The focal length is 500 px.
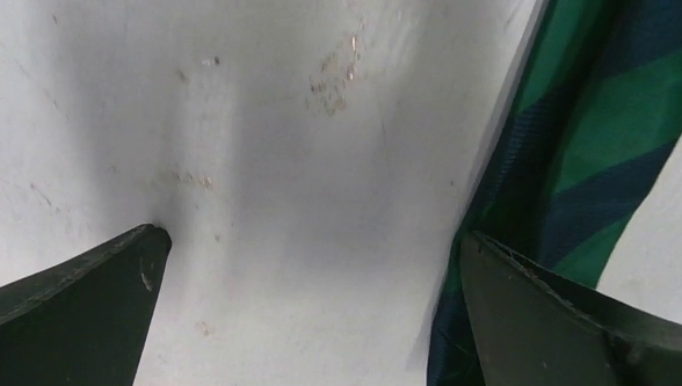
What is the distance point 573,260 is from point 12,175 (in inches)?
6.55

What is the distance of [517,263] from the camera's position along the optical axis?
4.40 inches

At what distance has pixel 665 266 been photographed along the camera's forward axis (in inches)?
6.48

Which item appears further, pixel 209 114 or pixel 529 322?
pixel 209 114

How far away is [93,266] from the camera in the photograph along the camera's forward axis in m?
0.107

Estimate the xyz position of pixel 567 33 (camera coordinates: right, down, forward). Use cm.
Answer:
(5.3, -3.8, 11.8)

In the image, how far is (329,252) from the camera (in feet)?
0.512

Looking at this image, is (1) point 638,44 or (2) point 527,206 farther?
(2) point 527,206

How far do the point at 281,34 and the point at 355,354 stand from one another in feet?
0.393

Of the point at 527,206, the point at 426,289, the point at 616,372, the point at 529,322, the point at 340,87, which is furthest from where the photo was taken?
the point at 426,289

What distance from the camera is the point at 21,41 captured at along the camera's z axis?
115mm

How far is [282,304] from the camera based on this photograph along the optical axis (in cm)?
16.9

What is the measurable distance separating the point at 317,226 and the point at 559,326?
0.079 meters

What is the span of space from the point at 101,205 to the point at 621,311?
0.431ft

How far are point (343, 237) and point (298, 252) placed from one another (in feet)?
0.049

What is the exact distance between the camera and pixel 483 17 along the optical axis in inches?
4.58

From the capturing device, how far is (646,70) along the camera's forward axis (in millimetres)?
122

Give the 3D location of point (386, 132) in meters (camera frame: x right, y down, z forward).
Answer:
(0.012, -0.016, 0.133)

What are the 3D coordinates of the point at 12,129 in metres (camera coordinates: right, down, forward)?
(-0.086, -0.017, 0.128)

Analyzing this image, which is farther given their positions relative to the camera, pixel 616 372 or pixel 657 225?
pixel 657 225

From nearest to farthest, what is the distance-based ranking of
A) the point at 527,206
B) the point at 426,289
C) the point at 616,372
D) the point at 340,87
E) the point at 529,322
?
the point at 616,372 < the point at 529,322 < the point at 340,87 < the point at 527,206 < the point at 426,289

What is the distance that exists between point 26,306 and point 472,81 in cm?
10.7

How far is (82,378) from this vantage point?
101 millimetres
